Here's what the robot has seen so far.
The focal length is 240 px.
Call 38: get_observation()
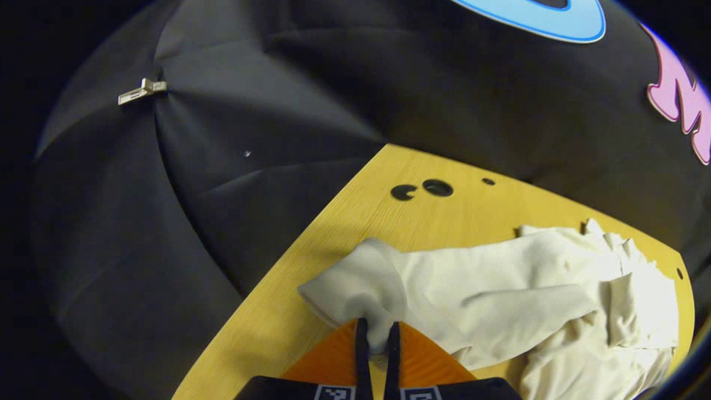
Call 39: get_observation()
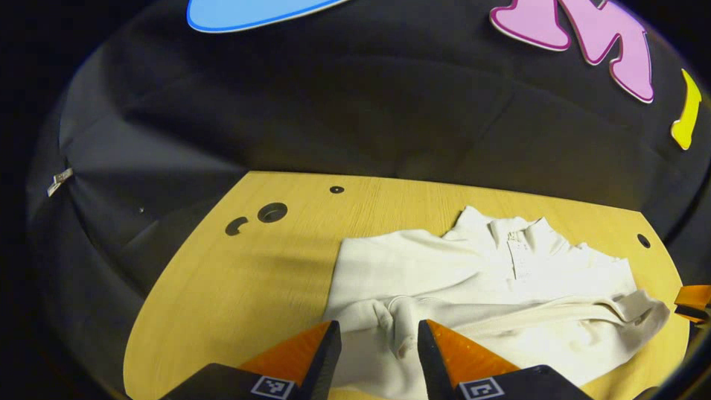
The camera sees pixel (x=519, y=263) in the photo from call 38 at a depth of 23.4 cm.
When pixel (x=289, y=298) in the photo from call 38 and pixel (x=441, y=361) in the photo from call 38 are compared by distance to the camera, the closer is pixel (x=441, y=361) in the photo from call 38.
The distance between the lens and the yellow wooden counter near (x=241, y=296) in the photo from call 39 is 26.6 cm.
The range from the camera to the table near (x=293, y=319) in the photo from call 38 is 20.1 cm.
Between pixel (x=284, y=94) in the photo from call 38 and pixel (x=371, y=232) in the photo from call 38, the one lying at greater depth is pixel (x=284, y=94) in the photo from call 38.
